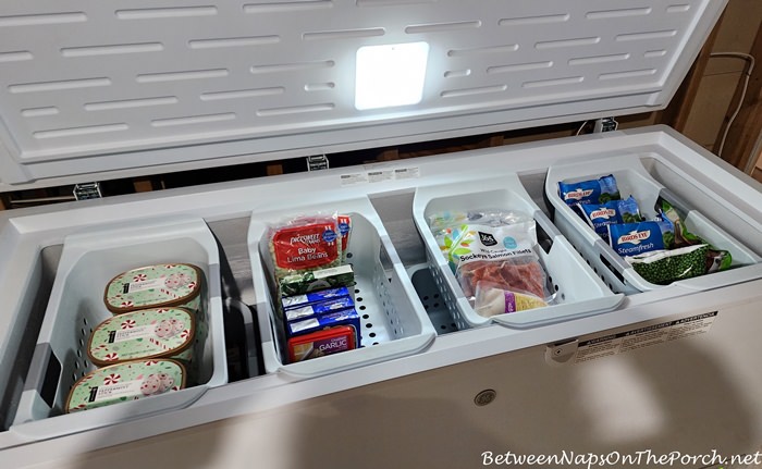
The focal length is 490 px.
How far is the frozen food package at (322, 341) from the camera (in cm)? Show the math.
Edge pixels: (287, 350), (356, 334)
Physical size ≈ 12.0 cm
Size in pixels = √((356 − 287)² + (350 − 334)²) = 71 px
Depth = focal length × physical size / size in pixels = 490 × 12.0 / 71 = 82.8 cm
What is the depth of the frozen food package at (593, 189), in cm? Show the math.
Edge pixels: (559, 195), (617, 186)
Physical size ≈ 13.6 cm
Size in pixels = √((617 − 559)² + (195 − 186)²) = 59 px
Depth = focal length × physical size / size in pixels = 490 × 13.6 / 59 = 112.9 cm
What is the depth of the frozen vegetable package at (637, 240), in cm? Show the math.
Edge pixels: (608, 241), (674, 234)
Physical size ≈ 13.7 cm
Size in pixels = √((674 − 608)² + (241 − 234)²) = 66 px
Depth = focal length × physical size / size in pixels = 490 × 13.7 / 66 = 101.7 cm
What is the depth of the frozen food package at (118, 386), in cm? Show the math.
Edge pixels: (66, 398), (187, 373)
Physical size ≈ 18.0 cm
Size in pixels = √((187 − 66)² + (398 − 373)²) = 124 px
Depth = focal length × physical size / size in pixels = 490 × 18.0 / 124 = 71.1 cm
